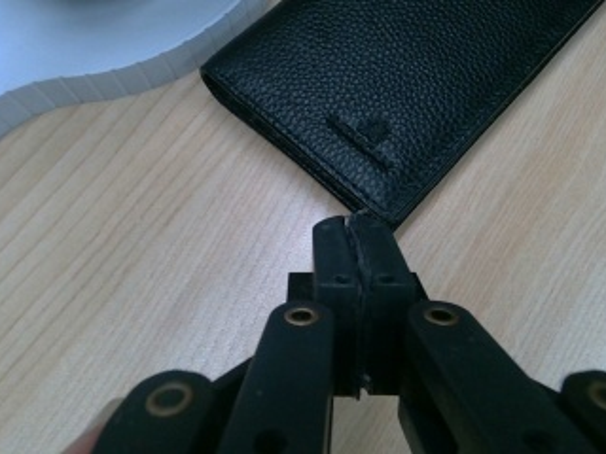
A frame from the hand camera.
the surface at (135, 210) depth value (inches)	6.0
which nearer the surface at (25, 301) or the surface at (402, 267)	surface at (402, 267)
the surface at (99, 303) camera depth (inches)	5.6
